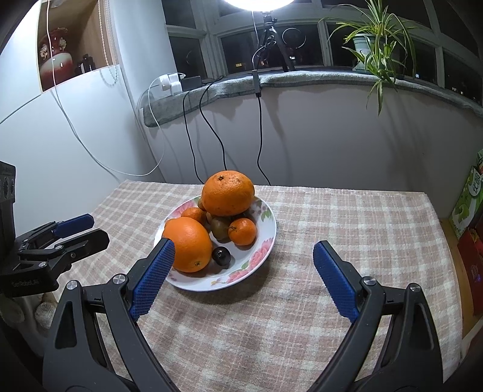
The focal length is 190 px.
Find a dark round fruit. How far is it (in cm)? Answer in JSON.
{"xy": [220, 255], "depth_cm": 21.8}
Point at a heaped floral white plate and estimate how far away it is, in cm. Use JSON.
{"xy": [247, 259], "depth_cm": 21.9}
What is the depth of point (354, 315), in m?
0.053
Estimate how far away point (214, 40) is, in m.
0.909
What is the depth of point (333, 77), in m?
0.323
